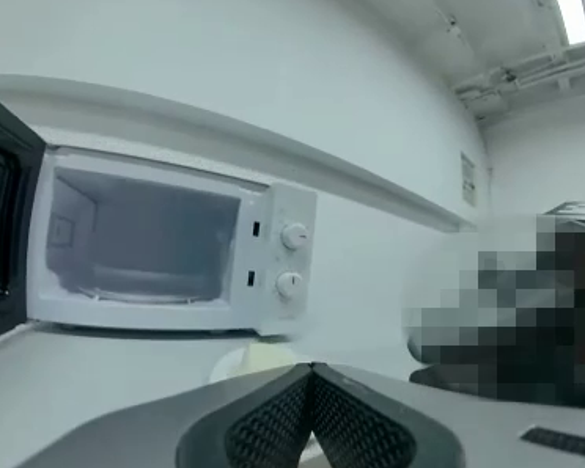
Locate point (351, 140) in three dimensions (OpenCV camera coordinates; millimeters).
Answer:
(333, -543, 1305)

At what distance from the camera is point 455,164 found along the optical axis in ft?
6.520

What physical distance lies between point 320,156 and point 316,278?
674mm

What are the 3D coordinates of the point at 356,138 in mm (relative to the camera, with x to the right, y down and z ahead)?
(367, -563, 1324)

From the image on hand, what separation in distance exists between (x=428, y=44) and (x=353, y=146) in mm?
1651

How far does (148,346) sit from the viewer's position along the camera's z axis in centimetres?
28.3

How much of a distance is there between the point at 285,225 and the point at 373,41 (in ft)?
6.401

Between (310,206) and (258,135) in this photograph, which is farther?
(258,135)

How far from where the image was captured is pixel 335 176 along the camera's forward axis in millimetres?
1406

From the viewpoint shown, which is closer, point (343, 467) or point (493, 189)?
point (343, 467)

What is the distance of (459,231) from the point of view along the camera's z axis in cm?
221.2

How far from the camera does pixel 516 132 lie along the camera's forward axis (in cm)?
217.1

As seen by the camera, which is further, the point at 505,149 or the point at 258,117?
the point at 505,149

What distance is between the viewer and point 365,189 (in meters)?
1.527

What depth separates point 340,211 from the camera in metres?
1.416

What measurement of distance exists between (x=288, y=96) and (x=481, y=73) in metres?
2.342

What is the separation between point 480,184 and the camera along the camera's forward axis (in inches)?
90.70
